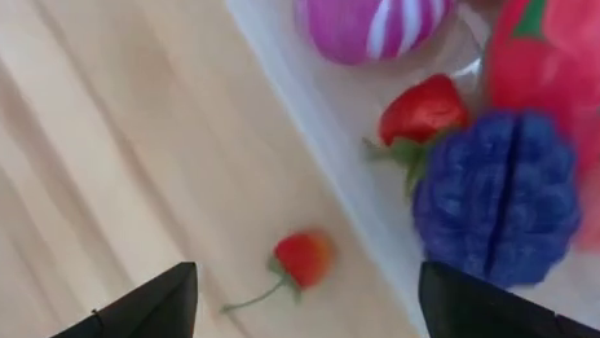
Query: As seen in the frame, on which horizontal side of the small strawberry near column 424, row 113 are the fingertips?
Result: left
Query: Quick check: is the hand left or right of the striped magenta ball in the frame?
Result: left
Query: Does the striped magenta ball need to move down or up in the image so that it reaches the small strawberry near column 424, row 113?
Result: down
